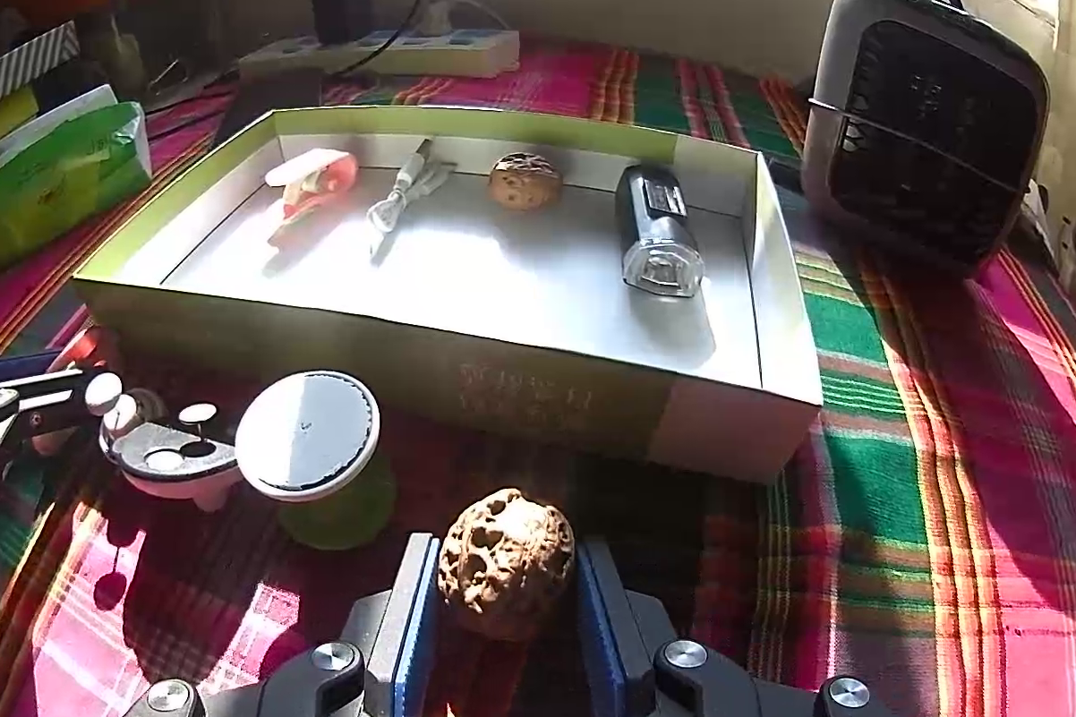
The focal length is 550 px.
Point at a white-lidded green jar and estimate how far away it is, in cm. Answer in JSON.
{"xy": [309, 439], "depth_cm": 11.5}
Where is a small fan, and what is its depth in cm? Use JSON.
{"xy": [926, 135], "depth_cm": 16.5}
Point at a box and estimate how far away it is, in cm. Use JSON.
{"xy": [524, 386], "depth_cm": 13.2}
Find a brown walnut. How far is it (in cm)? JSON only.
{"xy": [506, 569], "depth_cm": 10.3}
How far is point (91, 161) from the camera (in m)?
0.238
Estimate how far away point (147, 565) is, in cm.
12.8
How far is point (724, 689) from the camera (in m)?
0.069
